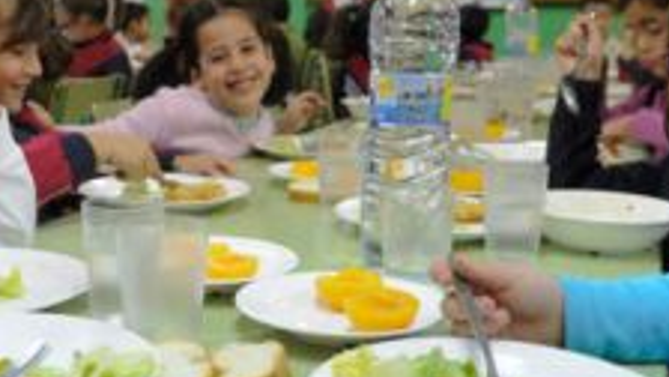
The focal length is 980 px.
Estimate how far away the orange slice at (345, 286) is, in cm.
114.9
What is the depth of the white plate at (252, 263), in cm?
136.6
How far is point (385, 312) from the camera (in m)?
1.082
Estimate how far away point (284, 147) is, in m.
2.496
